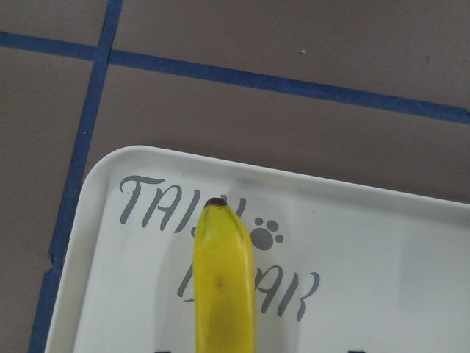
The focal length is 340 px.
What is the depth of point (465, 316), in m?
0.197
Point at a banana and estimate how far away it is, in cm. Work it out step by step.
Location: (222, 266)
Endpoints: (194, 276), (253, 274)
Apparent size = sqrt((253 - 194)^2 + (276 - 274)^2) = 59 px
Real size: about 3.0 cm
Distance from the camera = focal length * real size / apparent size = 340 * 3.0 / 59 = 17.3 cm
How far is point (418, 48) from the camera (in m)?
0.216
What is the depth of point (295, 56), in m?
0.217
